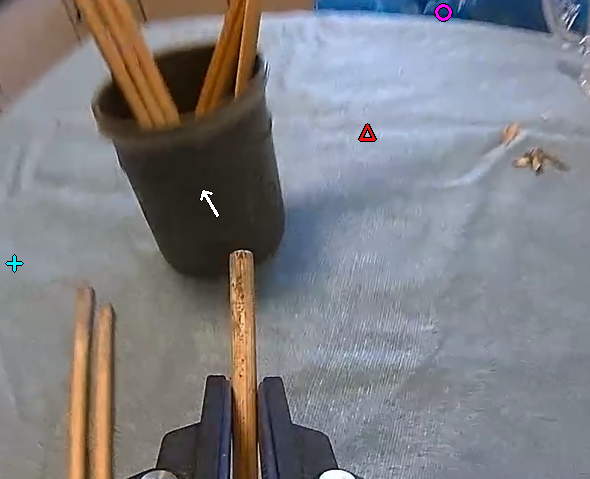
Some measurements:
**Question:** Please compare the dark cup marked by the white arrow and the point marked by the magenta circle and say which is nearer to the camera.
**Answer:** The dark cup marked by the white arrow

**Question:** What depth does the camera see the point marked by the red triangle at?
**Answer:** 323 mm

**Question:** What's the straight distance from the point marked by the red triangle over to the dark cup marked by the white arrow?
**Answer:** 161 mm

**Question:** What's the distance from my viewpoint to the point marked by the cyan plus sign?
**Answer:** 271 mm

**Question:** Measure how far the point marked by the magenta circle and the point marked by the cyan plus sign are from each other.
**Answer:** 527 mm

